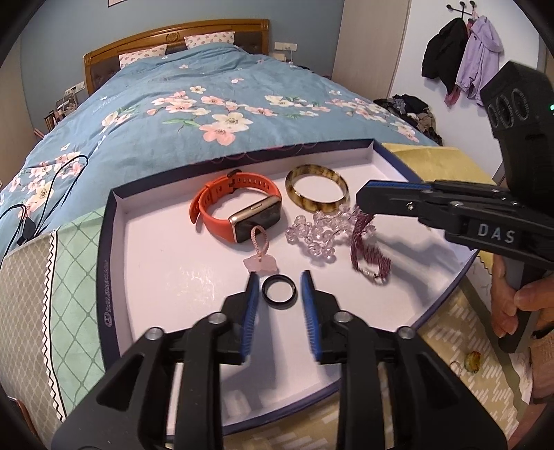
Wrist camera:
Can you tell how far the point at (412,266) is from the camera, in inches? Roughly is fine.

approx. 6 in

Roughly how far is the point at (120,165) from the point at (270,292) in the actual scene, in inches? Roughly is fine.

approx. 14 in

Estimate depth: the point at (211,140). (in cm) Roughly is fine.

approx. 36 cm

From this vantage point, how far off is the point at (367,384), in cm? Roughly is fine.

approx. 5 cm

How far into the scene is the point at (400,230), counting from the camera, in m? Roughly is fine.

approx. 0.18 m

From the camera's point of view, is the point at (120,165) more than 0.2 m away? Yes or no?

yes

